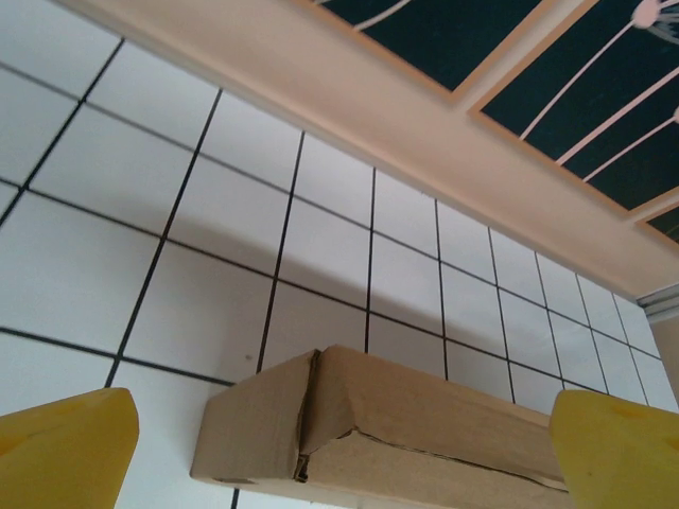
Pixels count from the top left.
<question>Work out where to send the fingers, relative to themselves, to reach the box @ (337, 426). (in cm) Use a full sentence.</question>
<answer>In the end effector's own frame, reaching the box takes a move of 0.1 centimetres left, 4.9 centimetres down and 3.8 centimetres forward.</answer>
